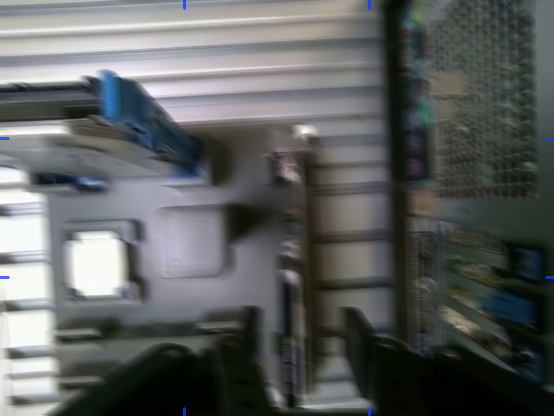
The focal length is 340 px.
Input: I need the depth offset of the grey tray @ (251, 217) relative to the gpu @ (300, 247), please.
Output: 74 millimetres
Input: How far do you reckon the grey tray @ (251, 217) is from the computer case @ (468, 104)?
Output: 166 millimetres
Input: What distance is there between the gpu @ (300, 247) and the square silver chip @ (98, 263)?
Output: 165 millimetres
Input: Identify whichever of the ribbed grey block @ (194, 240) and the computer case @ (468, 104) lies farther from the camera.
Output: the computer case
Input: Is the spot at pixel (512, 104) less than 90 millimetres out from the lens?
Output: no
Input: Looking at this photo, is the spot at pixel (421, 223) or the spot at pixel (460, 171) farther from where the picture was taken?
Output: the spot at pixel (421, 223)
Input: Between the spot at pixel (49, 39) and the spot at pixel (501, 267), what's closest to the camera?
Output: the spot at pixel (501, 267)
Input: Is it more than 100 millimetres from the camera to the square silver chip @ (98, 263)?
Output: yes
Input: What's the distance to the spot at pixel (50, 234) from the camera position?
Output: 274 millimetres
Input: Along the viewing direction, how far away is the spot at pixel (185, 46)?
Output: 277 millimetres
